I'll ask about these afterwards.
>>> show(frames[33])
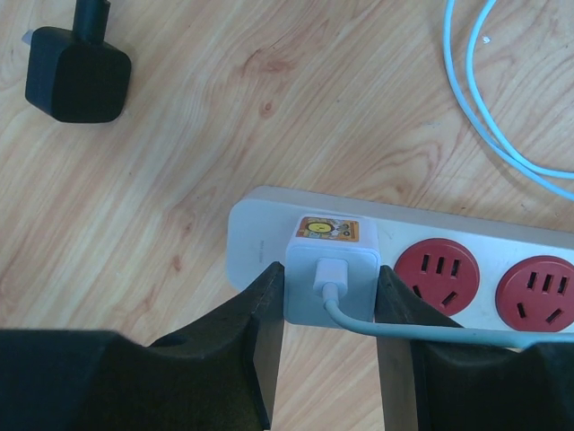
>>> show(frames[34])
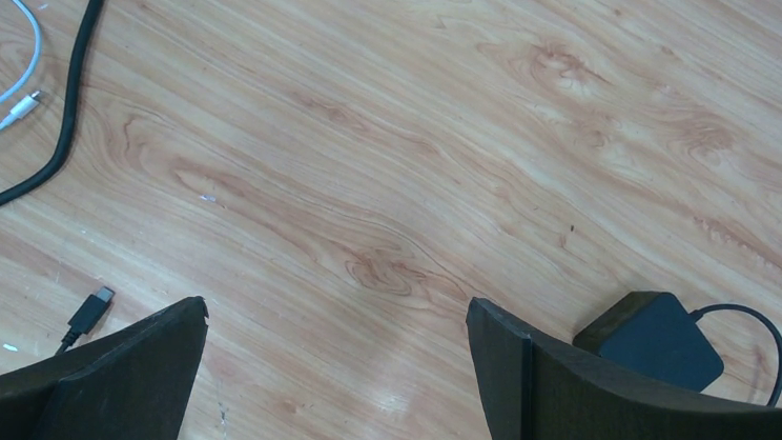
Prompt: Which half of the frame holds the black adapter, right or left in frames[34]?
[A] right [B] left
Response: [A] right

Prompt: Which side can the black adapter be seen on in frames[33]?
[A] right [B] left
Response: [B] left

